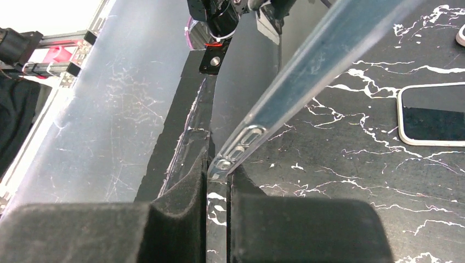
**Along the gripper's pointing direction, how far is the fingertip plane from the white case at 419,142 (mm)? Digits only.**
80

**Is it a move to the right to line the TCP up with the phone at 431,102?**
Yes

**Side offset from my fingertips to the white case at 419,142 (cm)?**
right 22.2

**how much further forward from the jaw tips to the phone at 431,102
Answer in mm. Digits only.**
121

